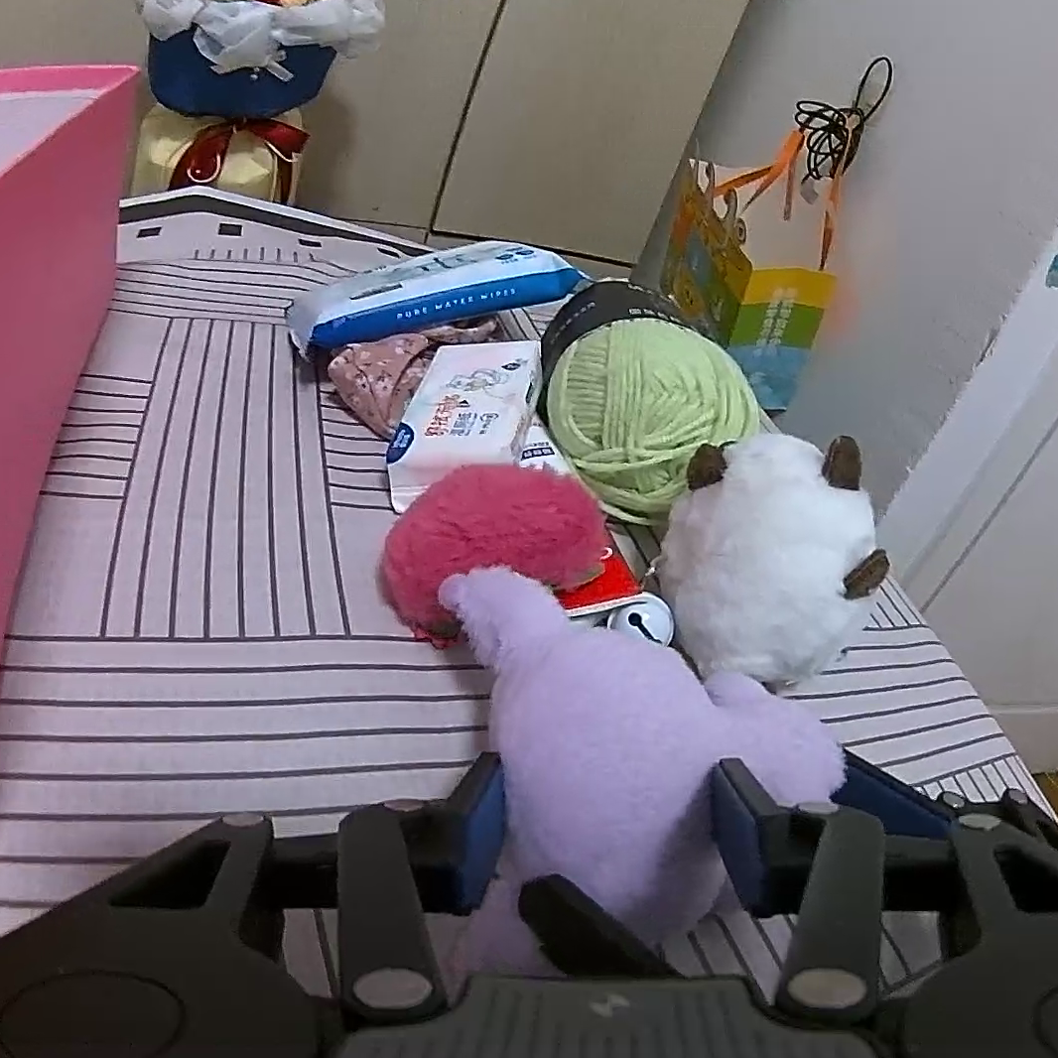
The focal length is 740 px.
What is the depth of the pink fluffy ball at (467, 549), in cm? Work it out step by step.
Real size ~ 6.8 cm
Edges: (380, 588), (590, 495)
Apparent size = sqrt((590 - 380)**2 + (588 - 495)**2) = 230 px
Distance from the camera = focal length * real size / apparent size = 740 * 6.8 / 230 = 21.9 cm
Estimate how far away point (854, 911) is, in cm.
7.4
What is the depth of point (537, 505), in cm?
20.9
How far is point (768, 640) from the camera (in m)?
0.220
